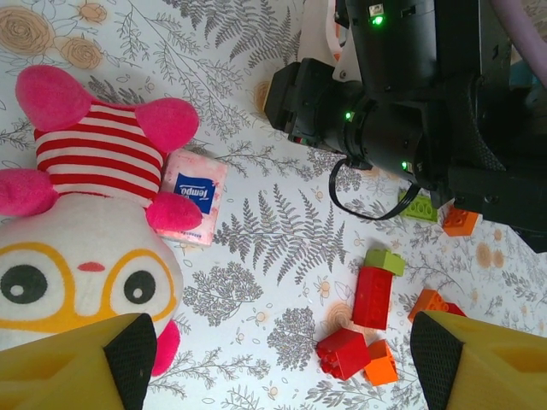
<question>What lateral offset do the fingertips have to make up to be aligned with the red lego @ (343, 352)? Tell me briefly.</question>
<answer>From here, 6.3 cm to the right.</answer>
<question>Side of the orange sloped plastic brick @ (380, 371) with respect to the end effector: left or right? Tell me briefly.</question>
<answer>Going by the photo, right.</answer>
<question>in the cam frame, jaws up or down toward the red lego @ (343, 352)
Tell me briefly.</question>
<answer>Head down to aim at the red lego @ (343, 352).</answer>
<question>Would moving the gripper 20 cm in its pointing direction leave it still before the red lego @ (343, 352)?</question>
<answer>nope</answer>
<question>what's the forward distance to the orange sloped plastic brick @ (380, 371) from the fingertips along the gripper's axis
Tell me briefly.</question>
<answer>Roughly 17.2 cm ahead of the tips.</answer>
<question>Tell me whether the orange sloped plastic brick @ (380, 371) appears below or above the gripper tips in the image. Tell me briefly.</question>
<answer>In the image, the orange sloped plastic brick @ (380, 371) is below the gripper tips.</answer>
